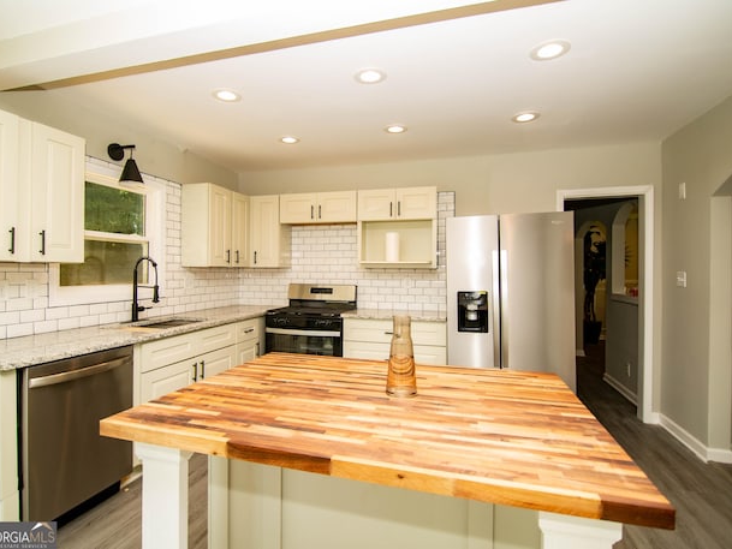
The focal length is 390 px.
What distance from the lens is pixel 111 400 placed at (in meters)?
2.18

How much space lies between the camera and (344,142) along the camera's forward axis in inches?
136

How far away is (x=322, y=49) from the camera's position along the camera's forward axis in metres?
2.00

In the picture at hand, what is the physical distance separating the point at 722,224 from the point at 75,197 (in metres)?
4.27

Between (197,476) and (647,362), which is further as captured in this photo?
(647,362)

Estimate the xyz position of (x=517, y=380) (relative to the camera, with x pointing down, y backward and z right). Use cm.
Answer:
(41, -152, 59)

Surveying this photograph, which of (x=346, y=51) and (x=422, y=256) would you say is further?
(x=422, y=256)

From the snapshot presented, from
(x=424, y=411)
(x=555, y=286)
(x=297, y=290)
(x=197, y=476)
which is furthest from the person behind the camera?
(x=297, y=290)

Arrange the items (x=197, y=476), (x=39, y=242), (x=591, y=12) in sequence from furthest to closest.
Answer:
1. (x=197, y=476)
2. (x=39, y=242)
3. (x=591, y=12)

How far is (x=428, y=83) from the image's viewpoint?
2.36 meters

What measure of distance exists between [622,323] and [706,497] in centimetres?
230

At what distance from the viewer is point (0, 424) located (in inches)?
66.7

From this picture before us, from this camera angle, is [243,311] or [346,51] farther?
[243,311]

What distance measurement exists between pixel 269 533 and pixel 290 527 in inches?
3.2

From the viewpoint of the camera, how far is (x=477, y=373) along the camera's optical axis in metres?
1.61

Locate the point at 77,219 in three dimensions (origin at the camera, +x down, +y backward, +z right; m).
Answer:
(-0.33, -2.31, -1.74)

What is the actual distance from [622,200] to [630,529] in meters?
3.97

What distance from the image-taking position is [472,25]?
1.81 m

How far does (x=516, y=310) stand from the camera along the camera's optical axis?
306 centimetres

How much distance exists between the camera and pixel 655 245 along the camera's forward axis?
3.49 meters

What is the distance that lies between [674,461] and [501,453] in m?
2.84

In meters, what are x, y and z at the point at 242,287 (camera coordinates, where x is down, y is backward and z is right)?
(0.16, -4.57, -1.47)

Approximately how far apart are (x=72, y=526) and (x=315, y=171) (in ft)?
11.6
